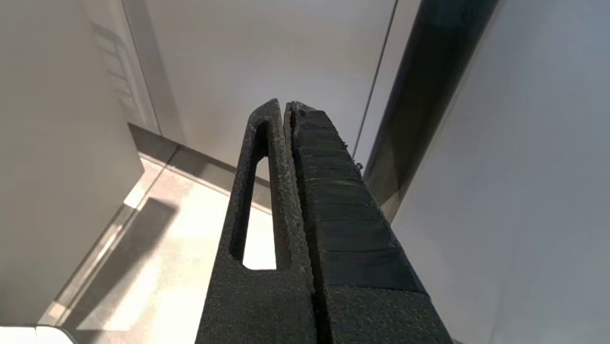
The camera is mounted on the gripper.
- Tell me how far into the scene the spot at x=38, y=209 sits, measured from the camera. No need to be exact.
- about 53 cm
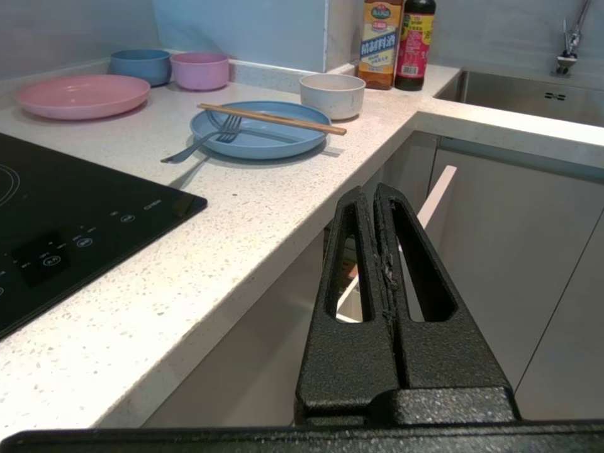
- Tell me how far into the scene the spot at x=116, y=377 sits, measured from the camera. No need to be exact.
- about 25 cm
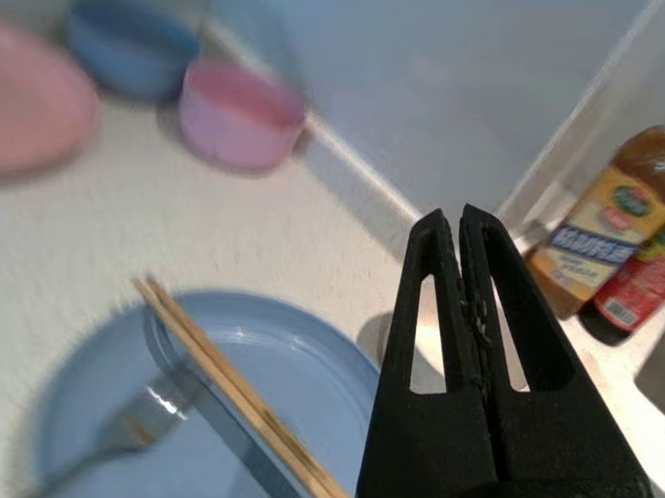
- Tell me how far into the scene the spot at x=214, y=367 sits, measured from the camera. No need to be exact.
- about 33 cm
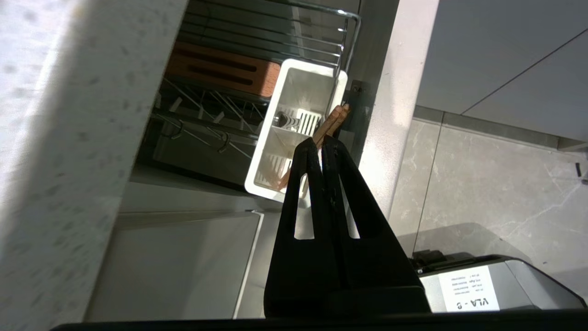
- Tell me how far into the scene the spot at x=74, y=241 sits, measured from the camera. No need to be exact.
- about 9 cm
